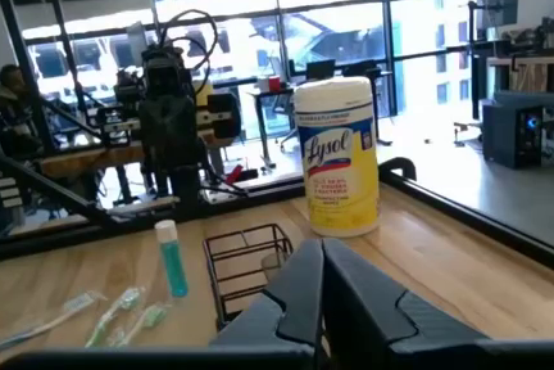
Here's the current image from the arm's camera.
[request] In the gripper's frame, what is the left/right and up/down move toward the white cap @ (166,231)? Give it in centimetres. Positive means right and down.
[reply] [-14.9, 15.7]
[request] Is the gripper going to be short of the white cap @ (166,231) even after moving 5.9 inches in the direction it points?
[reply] yes
